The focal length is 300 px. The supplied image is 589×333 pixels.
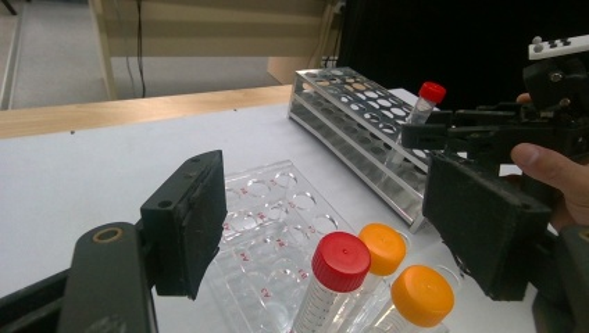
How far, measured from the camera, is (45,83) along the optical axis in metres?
1.71

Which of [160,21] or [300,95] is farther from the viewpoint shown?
[160,21]

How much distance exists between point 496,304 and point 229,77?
7.292ft

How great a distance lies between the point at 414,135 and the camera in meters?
0.28

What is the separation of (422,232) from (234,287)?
0.22 meters

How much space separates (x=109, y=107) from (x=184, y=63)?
2073 millimetres

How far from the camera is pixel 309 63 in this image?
1.86 m

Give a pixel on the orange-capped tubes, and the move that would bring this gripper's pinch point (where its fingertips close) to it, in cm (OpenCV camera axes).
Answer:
(403, 276), offset (3.3, 4.1, 0.5)

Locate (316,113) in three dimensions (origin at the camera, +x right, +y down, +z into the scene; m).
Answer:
(0.028, -0.070, 0.393)

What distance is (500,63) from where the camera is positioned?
3.323 feet

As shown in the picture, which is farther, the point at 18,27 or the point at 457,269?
the point at 18,27

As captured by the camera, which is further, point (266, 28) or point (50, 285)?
point (266, 28)

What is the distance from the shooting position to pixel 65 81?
69.94 inches

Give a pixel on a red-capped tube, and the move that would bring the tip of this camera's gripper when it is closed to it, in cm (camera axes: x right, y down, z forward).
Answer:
(341,262), offset (0.7, 3.3, -0.4)

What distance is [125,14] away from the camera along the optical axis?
1262mm

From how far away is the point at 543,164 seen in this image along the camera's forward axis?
8.09 inches

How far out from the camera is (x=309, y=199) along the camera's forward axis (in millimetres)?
219

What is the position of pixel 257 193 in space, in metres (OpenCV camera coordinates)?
(-0.026, 0.019, 0.212)

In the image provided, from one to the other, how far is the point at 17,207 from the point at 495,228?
326mm
